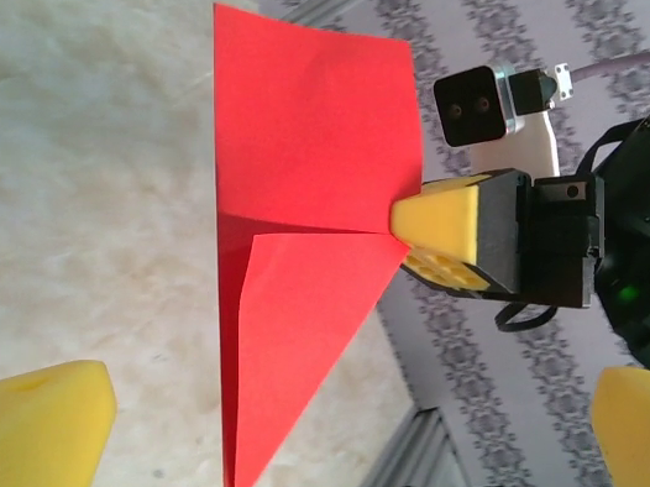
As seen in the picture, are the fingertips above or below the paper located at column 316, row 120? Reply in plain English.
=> The fingertips appear below the paper located at column 316, row 120 in the picture.
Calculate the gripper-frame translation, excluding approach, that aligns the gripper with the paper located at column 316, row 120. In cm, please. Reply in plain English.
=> 1.4 centimeters left and 2.1 centimeters up to line up with the paper located at column 316, row 120.
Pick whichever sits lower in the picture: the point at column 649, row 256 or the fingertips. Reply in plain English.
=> The fingertips are lower in the picture.
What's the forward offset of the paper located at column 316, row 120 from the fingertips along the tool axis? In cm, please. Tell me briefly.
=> Roughly 11.3 centimeters.
